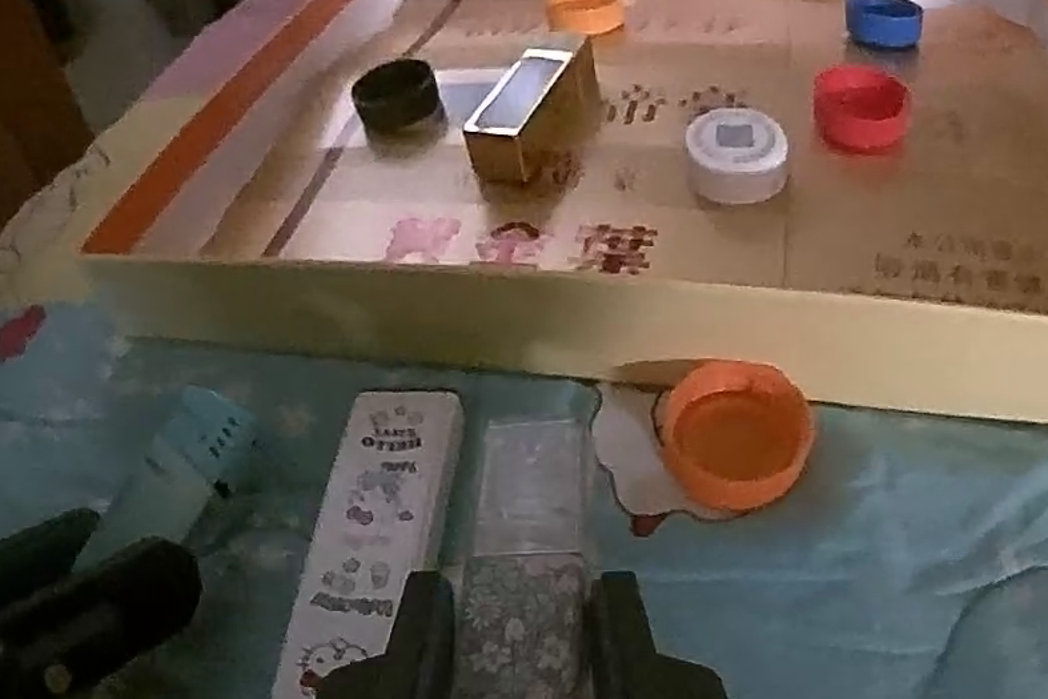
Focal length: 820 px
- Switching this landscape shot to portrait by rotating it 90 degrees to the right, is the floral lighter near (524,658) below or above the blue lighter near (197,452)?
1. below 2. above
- 1. below
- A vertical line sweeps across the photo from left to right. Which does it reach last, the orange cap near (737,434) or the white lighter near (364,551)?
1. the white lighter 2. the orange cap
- 2. the orange cap
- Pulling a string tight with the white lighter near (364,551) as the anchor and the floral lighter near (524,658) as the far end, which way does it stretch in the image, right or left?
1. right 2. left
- 1. right
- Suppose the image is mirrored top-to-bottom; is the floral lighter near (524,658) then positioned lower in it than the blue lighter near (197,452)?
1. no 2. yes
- 1. no
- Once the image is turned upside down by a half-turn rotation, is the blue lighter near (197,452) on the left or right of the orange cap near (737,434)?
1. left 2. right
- 2. right
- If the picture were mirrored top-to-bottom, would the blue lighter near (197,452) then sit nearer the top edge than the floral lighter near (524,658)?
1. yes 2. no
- 2. no
